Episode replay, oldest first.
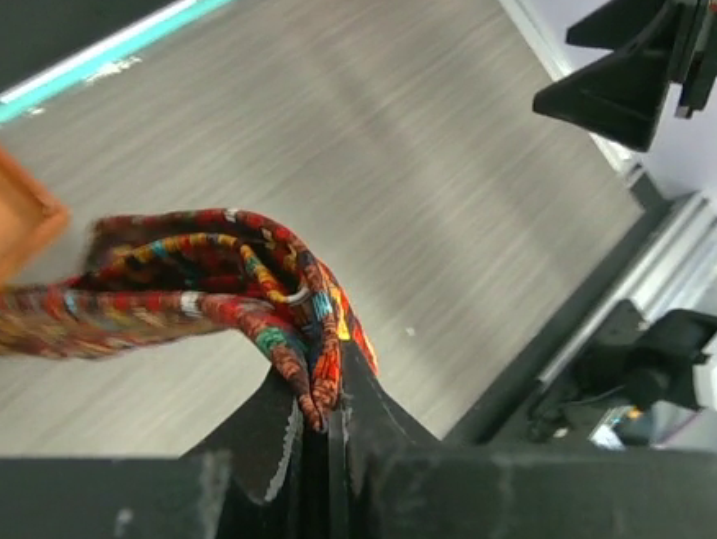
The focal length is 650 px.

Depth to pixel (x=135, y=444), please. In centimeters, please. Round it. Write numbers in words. Fifty centimetres
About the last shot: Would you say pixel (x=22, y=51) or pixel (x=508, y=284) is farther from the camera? Pixel (x=508, y=284)
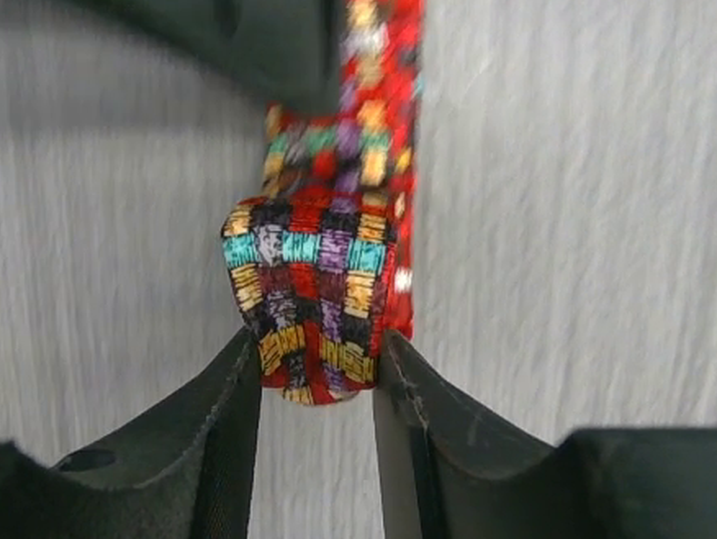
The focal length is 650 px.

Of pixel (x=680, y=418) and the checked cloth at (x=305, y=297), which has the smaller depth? The checked cloth at (x=305, y=297)
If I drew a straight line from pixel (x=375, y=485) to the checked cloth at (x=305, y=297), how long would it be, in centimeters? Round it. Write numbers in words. Ten centimetres
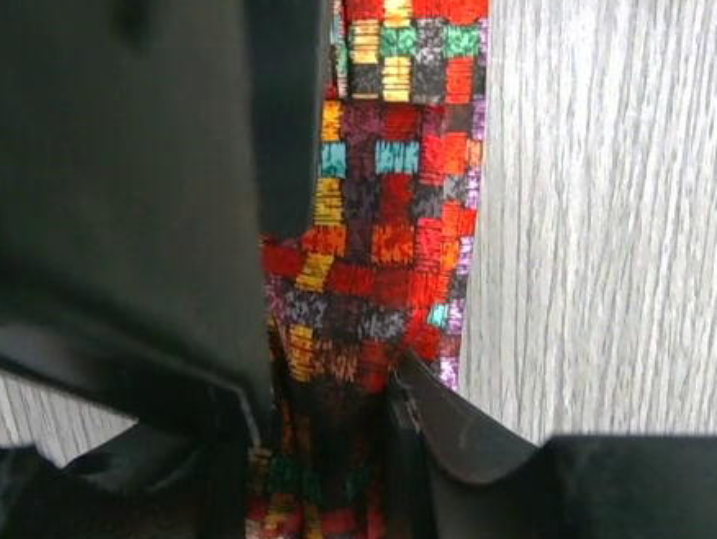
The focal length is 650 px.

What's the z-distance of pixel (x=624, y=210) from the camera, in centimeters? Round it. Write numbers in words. Fourteen centimetres
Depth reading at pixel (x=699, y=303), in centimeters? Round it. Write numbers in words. Fifteen centimetres
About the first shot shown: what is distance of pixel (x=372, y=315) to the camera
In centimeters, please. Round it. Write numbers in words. Sixty-one centimetres
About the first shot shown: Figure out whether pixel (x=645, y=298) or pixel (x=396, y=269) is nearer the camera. Pixel (x=396, y=269)
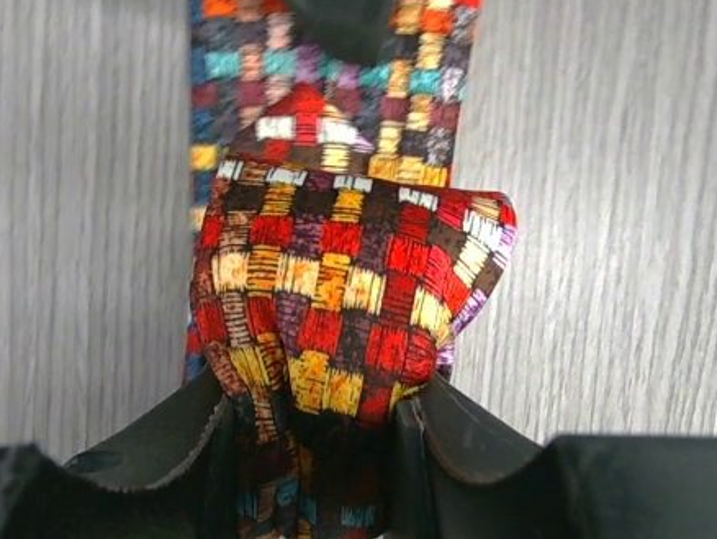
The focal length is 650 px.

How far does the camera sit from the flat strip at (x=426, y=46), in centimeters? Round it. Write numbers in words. Fifteen centimetres
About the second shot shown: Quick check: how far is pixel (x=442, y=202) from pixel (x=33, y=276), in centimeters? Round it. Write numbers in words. Twelve centimetres
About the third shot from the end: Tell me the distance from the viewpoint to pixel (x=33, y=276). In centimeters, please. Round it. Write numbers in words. Eighteen centimetres
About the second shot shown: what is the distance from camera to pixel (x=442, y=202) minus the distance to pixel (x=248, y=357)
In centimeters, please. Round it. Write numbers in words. Six centimetres
